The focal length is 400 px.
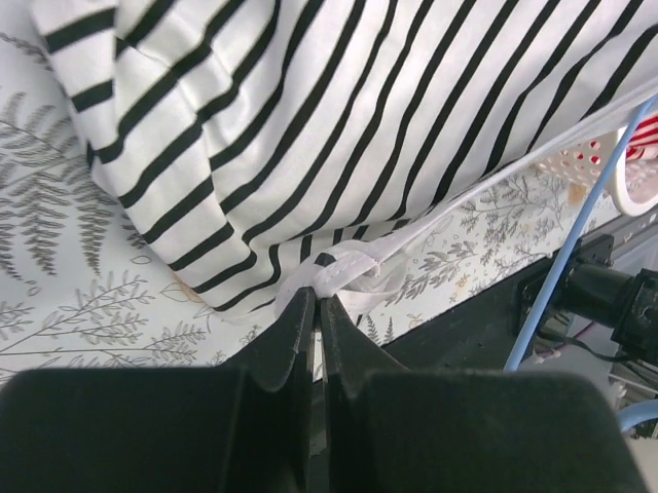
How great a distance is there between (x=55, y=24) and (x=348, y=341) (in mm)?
142

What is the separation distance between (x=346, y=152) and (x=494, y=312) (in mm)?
283

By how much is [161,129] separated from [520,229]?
1.142ft

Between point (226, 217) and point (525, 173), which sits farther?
point (525, 173)

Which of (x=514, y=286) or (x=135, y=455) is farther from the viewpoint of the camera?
(x=514, y=286)

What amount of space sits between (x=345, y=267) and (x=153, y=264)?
0.110 meters

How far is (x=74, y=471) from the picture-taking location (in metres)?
0.029

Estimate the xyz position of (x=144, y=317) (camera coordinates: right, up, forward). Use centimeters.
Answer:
(-9.2, -3.5, 21.0)

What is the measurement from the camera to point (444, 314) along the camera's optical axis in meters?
0.363

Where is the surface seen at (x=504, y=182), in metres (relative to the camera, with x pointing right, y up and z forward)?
(0.161, 0.060, 0.353)

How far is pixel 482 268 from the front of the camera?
0.375 metres

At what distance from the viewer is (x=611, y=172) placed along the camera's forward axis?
248mm

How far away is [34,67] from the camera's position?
156mm

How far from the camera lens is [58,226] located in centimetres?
17.6

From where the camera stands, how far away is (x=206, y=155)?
0.580ft

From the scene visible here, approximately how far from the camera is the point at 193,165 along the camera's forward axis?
0.174 m

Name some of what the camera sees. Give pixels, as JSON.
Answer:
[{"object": "hanger wire", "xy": [576, 236]}, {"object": "striped fabric", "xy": [339, 113]}]
